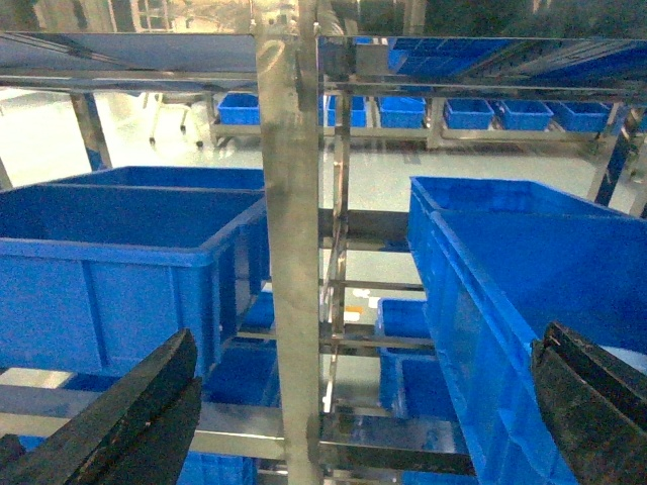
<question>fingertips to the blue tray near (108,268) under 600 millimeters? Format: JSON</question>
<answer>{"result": true}</answer>
